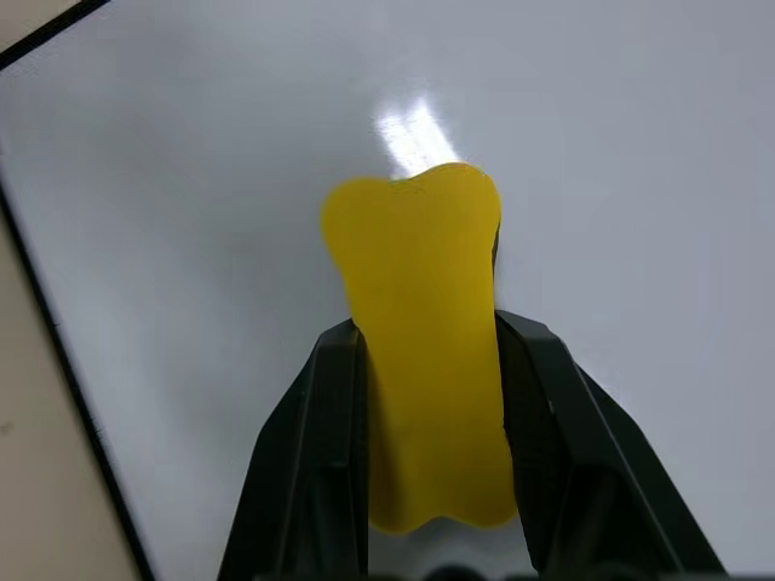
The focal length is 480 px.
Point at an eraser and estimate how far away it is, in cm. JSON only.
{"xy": [424, 352], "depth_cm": 8.6}
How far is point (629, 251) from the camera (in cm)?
10.2
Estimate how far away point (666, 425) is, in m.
0.10
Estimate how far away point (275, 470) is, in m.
0.06
